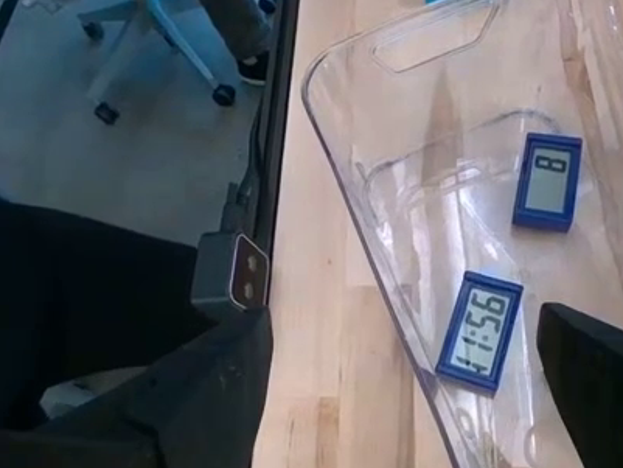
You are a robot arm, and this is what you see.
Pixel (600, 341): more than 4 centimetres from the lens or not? Yes
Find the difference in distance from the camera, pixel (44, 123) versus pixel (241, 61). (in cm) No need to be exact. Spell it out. Twenty-six centimetres
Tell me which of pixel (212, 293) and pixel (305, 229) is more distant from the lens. Pixel (305, 229)
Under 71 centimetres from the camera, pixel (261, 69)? No
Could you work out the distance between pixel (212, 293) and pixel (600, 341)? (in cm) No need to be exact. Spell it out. Twenty-three centimetres
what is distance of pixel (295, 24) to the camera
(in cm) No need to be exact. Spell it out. Forty-five centimetres
